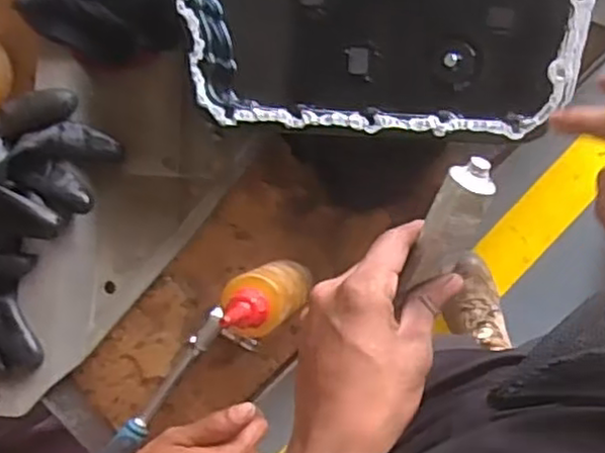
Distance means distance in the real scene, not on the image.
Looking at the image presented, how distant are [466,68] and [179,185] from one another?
252 mm

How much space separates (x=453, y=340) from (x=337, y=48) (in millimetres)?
829

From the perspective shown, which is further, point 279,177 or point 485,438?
point 279,177

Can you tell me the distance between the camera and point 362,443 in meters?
0.373

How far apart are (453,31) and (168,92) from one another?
0.774 ft

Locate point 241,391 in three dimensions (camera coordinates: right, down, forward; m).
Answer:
(-0.047, 0.136, 0.591)

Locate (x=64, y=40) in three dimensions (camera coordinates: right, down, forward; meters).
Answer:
(-0.190, -0.152, 0.611)

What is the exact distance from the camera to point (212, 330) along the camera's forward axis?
0.578m

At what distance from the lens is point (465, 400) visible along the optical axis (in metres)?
0.447

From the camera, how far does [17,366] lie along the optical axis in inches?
23.14

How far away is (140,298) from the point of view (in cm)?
61.1

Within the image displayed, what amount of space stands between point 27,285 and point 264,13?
0.286 meters

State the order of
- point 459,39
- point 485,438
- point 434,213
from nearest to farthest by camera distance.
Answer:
point 485,438
point 434,213
point 459,39

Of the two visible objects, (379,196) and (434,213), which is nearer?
(434,213)

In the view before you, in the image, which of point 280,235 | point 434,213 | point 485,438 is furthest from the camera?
point 280,235

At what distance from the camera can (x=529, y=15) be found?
1.672 ft

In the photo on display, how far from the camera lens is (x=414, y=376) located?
1.276 ft

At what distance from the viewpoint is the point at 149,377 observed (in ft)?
2.017

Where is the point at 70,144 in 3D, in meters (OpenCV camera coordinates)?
(-0.182, -0.066, 0.601)

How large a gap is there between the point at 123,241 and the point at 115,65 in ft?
0.473

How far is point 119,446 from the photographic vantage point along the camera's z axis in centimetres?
56.3

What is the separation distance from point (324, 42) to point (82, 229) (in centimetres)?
24.9

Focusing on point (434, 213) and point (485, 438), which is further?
point (434, 213)
